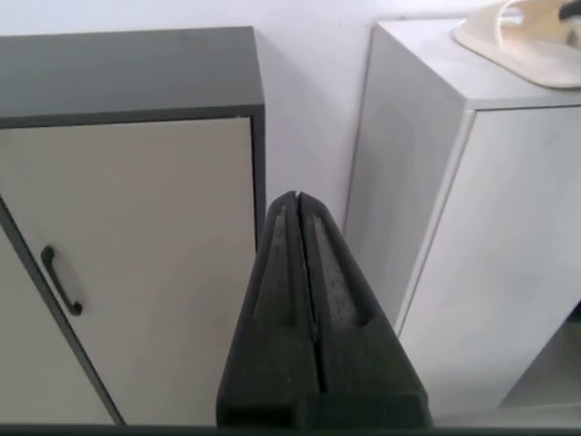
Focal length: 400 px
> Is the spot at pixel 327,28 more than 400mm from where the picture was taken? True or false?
true
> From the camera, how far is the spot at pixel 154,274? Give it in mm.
401mm
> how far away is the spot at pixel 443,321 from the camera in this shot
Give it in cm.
51.7cm
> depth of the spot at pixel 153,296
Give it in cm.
42.0cm
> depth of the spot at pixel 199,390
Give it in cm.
54.2cm
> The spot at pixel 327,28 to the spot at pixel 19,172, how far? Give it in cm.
41.3cm
